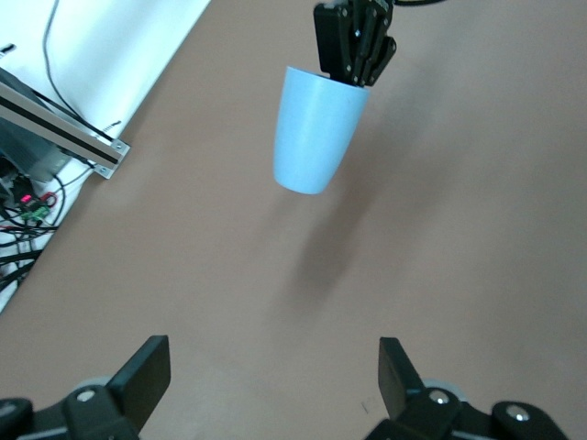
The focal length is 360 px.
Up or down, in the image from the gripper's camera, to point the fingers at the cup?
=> up
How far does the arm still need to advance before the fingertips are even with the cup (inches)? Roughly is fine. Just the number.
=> 6
